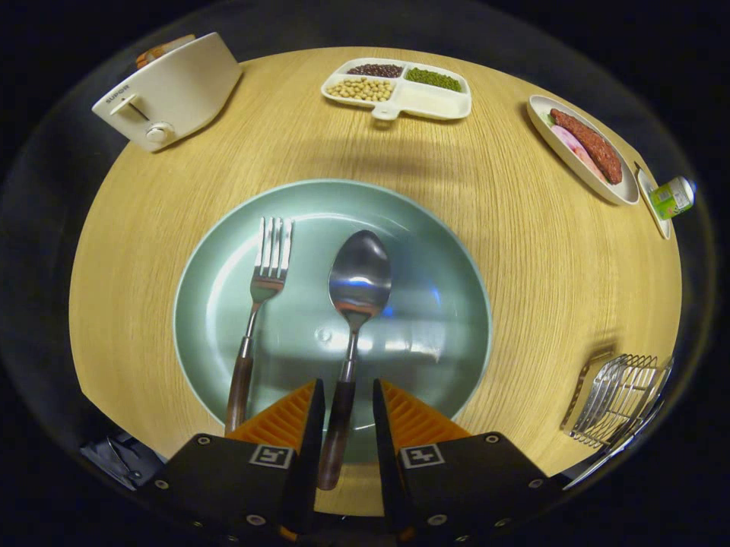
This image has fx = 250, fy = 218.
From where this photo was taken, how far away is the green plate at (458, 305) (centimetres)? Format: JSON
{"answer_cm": 14.6}
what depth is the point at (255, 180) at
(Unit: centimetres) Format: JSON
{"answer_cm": 18.6}
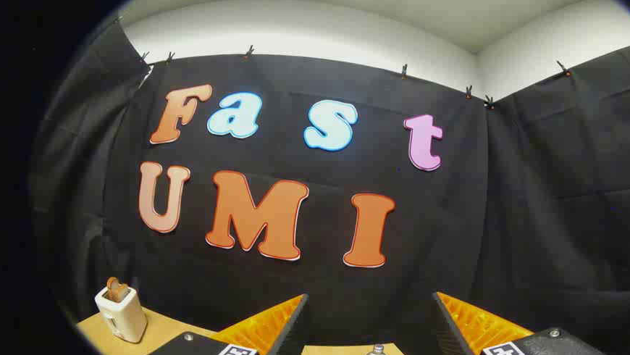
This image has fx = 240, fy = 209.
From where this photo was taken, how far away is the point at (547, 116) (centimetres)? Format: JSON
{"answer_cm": 56.7}
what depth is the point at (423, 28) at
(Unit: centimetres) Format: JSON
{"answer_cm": 136.4}
